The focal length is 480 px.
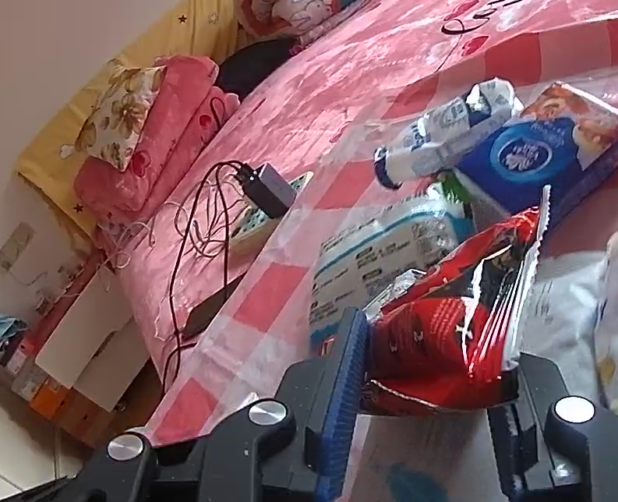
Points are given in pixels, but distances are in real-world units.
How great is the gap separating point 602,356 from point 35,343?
2.12 metres

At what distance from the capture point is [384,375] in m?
0.11

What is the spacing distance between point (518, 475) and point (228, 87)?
1.96 metres

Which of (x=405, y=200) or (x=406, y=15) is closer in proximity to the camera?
(x=405, y=200)

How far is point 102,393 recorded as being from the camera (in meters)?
1.82

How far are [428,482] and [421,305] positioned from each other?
0.06m

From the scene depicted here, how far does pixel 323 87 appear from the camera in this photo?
1146 mm

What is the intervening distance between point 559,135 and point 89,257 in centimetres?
218.3

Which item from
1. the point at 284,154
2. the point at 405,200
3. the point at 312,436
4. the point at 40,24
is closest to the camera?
the point at 312,436

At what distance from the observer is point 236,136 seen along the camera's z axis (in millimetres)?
1500

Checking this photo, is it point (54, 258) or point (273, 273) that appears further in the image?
point (54, 258)

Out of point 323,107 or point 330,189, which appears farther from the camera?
point 323,107

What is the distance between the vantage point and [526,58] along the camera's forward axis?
0.30 meters

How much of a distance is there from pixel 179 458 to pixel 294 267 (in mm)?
271

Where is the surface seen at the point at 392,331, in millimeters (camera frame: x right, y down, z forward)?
(19, 19, 109)

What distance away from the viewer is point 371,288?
0.23m

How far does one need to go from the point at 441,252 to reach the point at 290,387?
0.433 feet

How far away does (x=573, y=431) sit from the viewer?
0.07m

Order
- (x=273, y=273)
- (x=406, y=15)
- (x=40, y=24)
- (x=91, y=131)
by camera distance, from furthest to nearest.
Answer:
(x=40, y=24), (x=91, y=131), (x=406, y=15), (x=273, y=273)

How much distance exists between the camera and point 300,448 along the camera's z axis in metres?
0.08

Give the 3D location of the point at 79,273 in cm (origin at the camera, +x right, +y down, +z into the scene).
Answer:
(-107.2, 12.7, 203.7)

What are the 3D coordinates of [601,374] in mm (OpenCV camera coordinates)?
(83, 39, 119)

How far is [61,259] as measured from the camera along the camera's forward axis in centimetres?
204.1
